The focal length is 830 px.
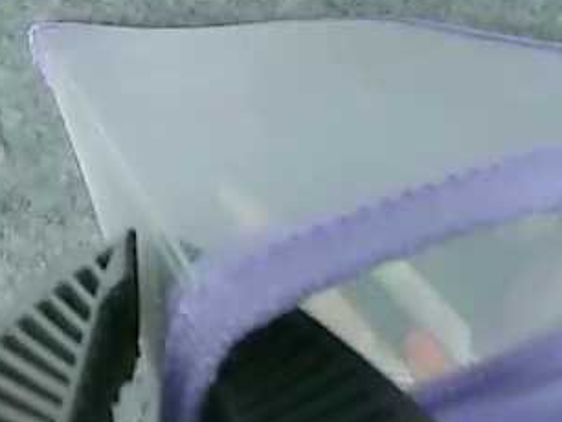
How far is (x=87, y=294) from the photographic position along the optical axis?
0.378 ft

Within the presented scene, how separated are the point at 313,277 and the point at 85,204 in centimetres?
19.0

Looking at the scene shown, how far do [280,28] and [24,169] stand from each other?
10.7cm

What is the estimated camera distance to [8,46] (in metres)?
0.282

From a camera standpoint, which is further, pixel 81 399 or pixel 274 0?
pixel 274 0

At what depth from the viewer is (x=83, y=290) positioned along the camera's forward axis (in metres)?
0.117

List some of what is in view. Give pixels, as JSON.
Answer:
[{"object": "pouch", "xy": [357, 144]}]

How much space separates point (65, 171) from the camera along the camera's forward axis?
0.282m

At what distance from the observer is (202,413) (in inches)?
4.23

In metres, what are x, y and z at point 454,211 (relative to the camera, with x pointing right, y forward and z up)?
(0.022, 0.110, 0.000)

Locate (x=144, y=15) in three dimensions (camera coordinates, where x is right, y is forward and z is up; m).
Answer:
(-0.050, 0.295, 0.071)

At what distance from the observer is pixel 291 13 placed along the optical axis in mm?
309

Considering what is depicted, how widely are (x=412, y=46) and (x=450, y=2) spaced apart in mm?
27

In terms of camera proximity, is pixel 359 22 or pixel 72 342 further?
pixel 359 22

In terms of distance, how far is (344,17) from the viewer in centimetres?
31.4

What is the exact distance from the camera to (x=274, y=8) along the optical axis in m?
0.307

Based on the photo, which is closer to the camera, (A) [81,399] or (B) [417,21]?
(A) [81,399]
